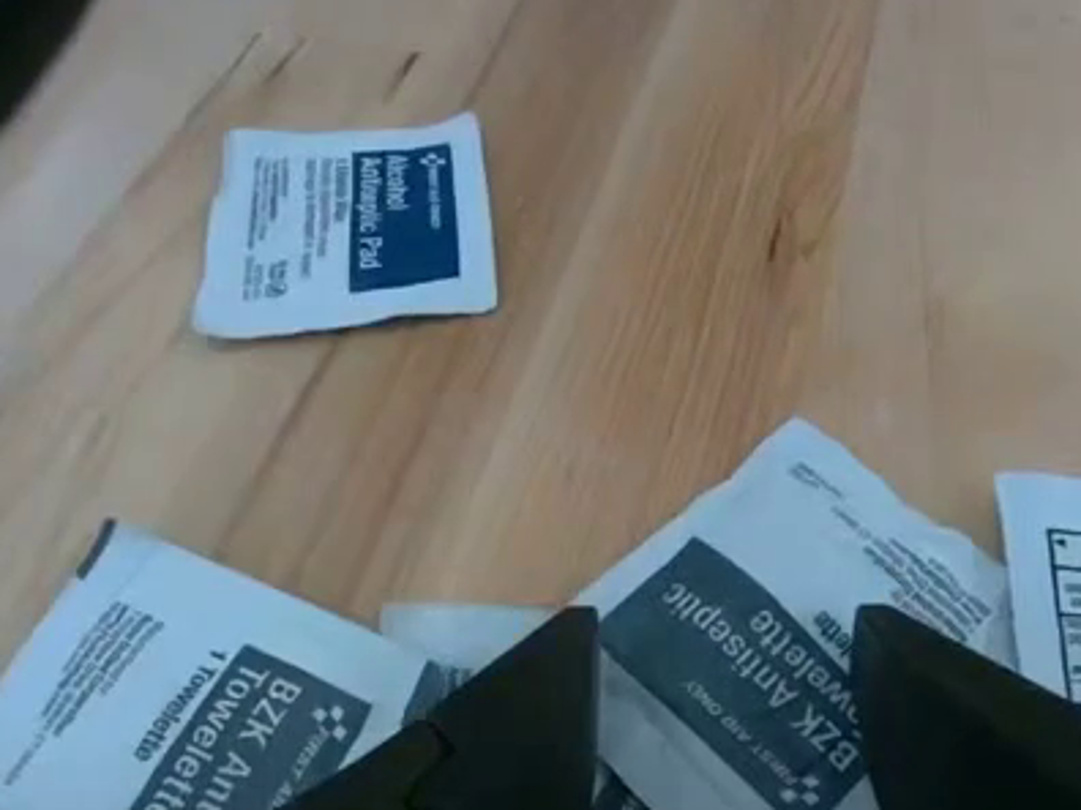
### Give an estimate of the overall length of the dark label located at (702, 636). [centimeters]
about 3.7 cm

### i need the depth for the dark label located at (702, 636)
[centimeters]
about 11.5 cm

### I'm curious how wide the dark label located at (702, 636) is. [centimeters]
about 1.9 cm

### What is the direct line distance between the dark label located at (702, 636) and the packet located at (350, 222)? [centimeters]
about 10.1 cm

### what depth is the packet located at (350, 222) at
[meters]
about 0.159 m

